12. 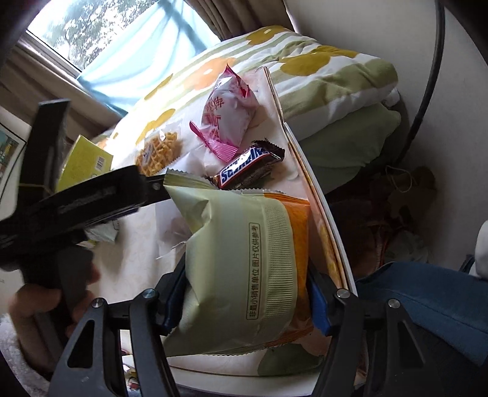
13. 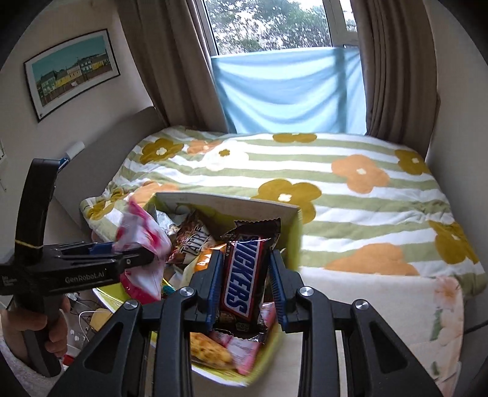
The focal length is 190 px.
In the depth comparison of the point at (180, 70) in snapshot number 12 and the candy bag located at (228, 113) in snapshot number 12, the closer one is the candy bag located at (228, 113) in snapshot number 12.
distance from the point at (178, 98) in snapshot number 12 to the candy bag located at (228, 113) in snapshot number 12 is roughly 754 mm
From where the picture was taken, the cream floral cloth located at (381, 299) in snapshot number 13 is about 239 mm away.
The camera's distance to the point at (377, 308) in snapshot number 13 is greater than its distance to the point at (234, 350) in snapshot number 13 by 45 mm.
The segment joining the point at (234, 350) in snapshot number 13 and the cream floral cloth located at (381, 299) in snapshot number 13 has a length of 264 mm.
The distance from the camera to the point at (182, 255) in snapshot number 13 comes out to 311 mm.
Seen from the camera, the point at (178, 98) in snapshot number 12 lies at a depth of 736 mm.
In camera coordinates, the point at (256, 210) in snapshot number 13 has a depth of 310 mm.
